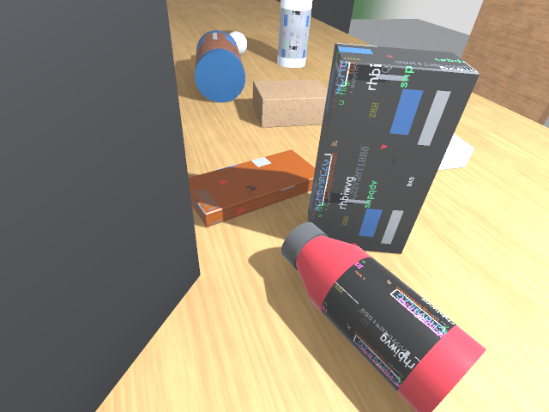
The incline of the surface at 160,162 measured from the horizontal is 90 degrees.
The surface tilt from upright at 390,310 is 68 degrees.
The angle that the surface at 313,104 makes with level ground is 90 degrees.
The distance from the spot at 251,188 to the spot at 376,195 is 10.6 centimetres.
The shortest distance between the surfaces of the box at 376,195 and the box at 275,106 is 16.0 centimetres.
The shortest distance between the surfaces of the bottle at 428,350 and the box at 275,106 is 20.4 centimetres.
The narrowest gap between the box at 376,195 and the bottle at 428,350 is 0.7 centimetres.
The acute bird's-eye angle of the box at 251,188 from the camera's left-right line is 32 degrees.
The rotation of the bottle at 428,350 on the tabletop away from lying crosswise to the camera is 53 degrees.
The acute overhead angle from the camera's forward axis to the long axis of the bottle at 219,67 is 12 degrees.
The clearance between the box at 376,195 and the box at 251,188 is 2.4 centimetres.
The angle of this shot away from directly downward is 51 degrees.
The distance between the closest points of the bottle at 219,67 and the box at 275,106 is 1.8 centimetres.
